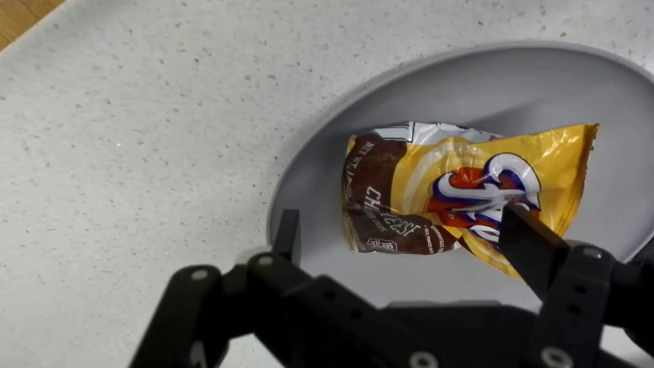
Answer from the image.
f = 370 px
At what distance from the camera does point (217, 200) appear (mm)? About 245 mm.
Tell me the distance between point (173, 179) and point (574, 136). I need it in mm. About 216 mm.
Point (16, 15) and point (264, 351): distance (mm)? About 322 mm.
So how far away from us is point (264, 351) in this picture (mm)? About 369 mm.
